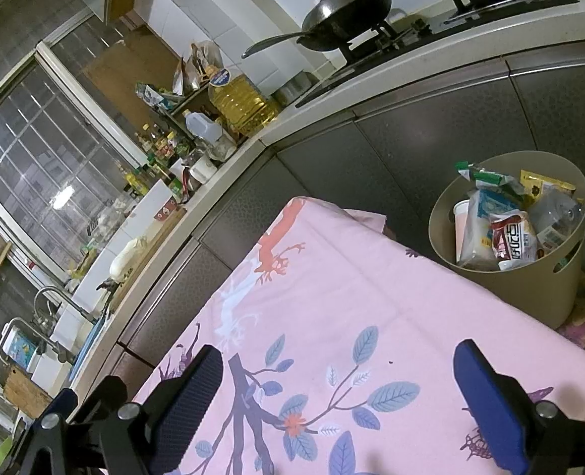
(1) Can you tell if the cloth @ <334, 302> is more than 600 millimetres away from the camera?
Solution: No.
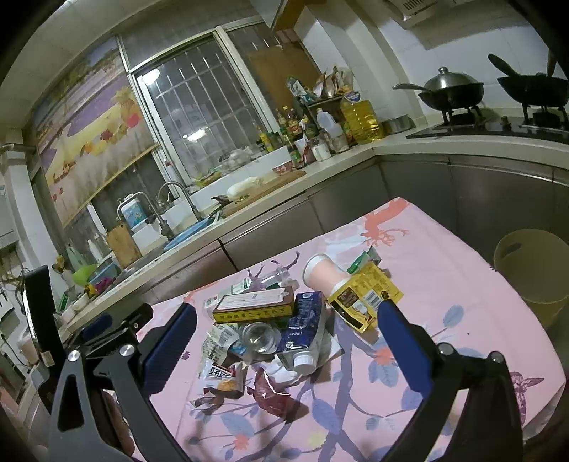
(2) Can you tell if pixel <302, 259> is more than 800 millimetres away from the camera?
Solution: No.
